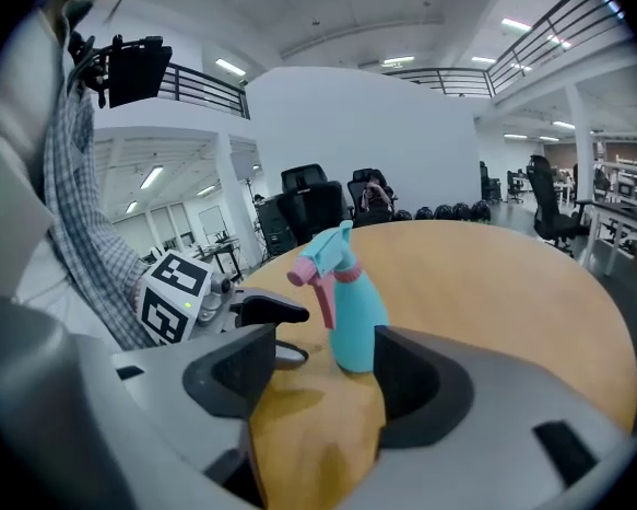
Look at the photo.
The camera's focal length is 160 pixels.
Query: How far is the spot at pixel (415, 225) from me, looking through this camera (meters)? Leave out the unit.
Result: 0.668
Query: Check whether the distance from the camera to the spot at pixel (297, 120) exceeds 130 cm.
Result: yes
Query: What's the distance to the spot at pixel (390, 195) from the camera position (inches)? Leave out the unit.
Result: 75.2
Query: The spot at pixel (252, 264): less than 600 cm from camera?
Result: yes
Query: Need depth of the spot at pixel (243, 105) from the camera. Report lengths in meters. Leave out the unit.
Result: 2.482
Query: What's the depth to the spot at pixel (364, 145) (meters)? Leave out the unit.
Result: 2.083
